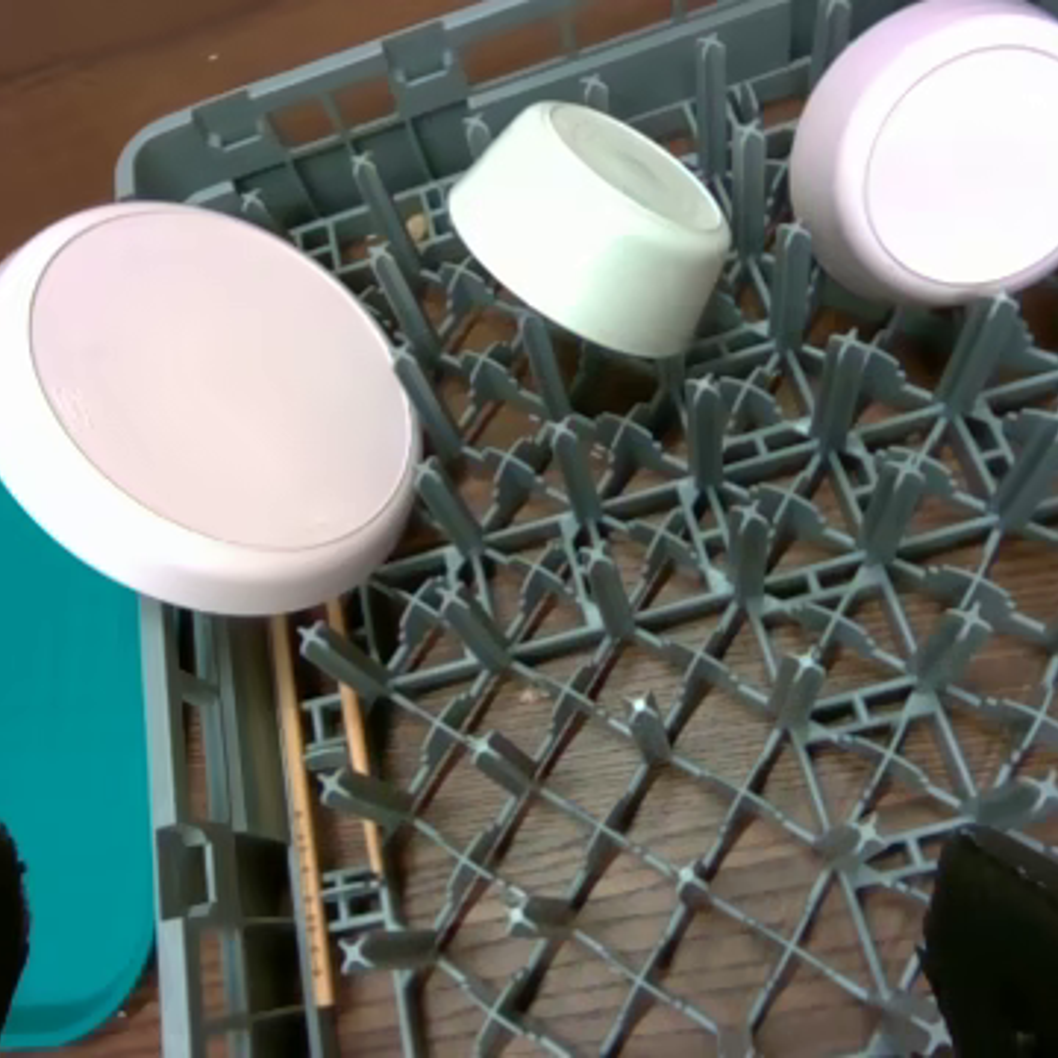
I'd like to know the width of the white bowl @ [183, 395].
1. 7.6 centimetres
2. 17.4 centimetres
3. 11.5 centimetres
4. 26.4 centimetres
2

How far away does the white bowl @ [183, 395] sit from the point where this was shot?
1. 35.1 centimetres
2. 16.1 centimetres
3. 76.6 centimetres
1

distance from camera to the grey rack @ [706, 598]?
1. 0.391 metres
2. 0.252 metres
1

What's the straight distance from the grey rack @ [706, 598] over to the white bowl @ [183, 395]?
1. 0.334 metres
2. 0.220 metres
2

